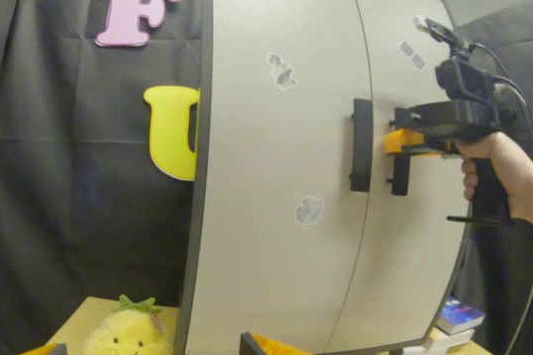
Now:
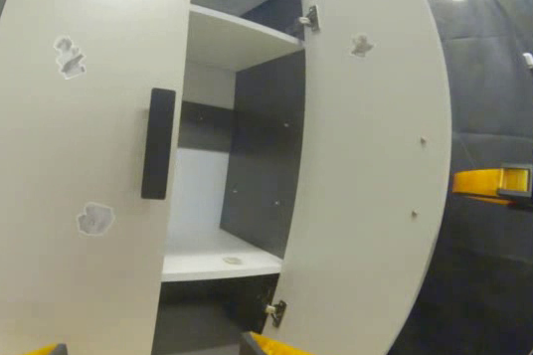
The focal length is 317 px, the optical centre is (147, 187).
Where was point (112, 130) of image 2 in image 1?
[323, 135]
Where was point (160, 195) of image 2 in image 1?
[366, 189]
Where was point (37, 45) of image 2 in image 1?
[251, 60]
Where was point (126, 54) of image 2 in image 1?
[324, 68]
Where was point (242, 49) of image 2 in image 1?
hidden
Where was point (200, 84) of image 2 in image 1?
hidden
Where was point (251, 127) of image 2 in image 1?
hidden
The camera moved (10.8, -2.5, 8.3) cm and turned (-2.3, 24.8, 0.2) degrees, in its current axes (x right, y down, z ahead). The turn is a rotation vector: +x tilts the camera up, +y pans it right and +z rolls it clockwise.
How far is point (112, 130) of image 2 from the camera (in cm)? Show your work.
Same point in image 1: (323, 135)
Lens distortion: too large to triangulate
Depth by eye ~ 40.0 cm
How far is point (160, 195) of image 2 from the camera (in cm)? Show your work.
Same point in image 1: (366, 189)
Lens distortion: too large to triangulate
Depth by eye ~ 39.1 cm
